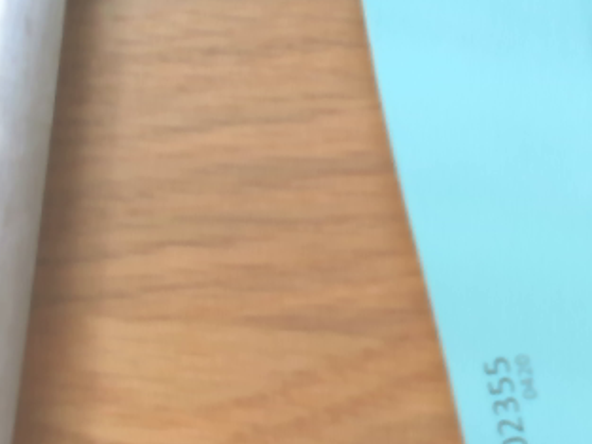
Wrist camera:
From the lens, pixel (407, 314) is about 14.7cm away.
The z-distance from the camera to pixel (148, 369) is 14.8cm.
The actual distance between pixel (148, 369) and pixel (82, 123) is close to 3.3cm.
Seen from the camera, pixel (570, 433) lies at a depth of 14.0cm.
